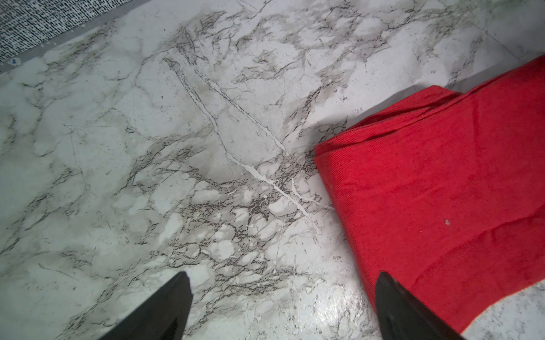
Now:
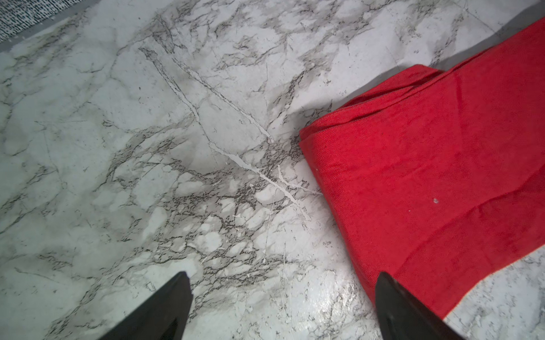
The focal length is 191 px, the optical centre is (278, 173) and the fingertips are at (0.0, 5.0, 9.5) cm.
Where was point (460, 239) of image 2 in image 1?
[471, 262]
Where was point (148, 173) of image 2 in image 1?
[166, 179]
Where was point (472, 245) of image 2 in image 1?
[483, 269]
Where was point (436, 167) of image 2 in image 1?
[449, 189]
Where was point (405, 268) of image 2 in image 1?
[415, 289]
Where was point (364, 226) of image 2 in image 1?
[375, 243]
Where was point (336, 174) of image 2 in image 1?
[350, 192]
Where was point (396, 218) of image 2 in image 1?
[407, 238]
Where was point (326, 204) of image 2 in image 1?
[337, 220]
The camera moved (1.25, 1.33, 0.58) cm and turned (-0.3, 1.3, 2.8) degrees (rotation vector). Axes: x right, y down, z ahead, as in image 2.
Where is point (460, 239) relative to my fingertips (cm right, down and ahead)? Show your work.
Same point in image 1: (471, 262)
Lens distortion: small, but non-square pixels can throw off triangulation
Depth ≈ 22.6 cm
Right of the camera ≈ 21.7 cm
Down from the camera ≈ 7.3 cm
From the fingertips = (right, down, depth) − fingertips = (21.7, 7.3, 22.6) − (0.0, 5.0, 9.5) = (21.7, 2.3, 13.1) cm
Between the fingers? no
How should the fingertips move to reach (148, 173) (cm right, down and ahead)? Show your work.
Same point in image 1: (166, 179)
Lens distortion: small
Without the rotation = (166, 179) rotated by (0.3, -1.3, -2.8) degrees = (161, 184)
Parallax in x = 161 − 148 = 13 px
Pixels from centre = 161 − 278 = -117 px
Depth = (focal length × move right − pixels from centre × move ahead) ÷ parallax = (191 × 1.25 − (-117) × 0.58) ÷ 13 = (238.75 − (-67.86)) ÷ 13 = 306.61 ÷ 13 = 23.6 cm
Right of the camera = (x − centre x) × depth ÷ focal length = (148 − 278) × 23.6 ÷ 191 = -16.1 cm
Down from the camera = (y − centre y) × depth ÷ focal length = (173 − 173) × 23.6 ÷ 191 = 0.0 cm
From the fingertips = (right, down, depth) − fingertips = (-16.1, 0.0, 23.6) − (0.0, 5.0, 9.5) = (-16.1, -5.0, 14.1) cm
Between the fingers? no
